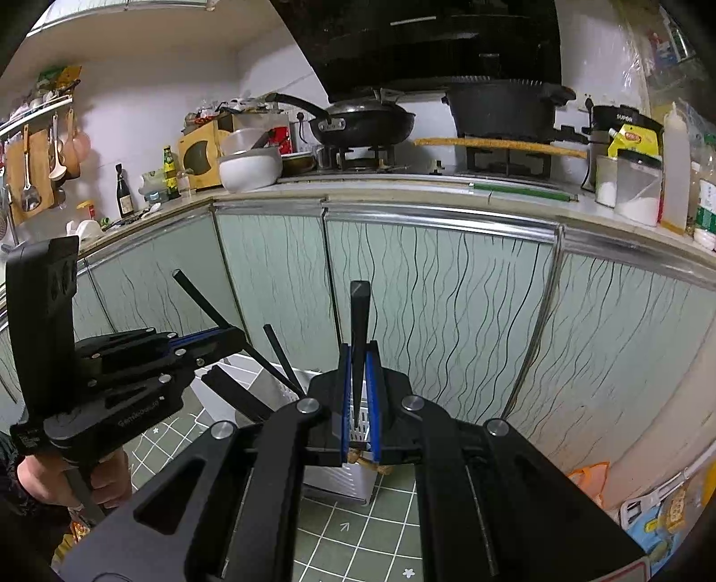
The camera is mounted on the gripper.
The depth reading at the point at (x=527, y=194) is 38 centimetres.
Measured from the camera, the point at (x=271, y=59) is 102 centimetres away.
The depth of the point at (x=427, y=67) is 69 centimetres.
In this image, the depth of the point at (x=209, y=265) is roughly 81 centimetres.
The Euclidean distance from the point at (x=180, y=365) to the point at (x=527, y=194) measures 50 centimetres.
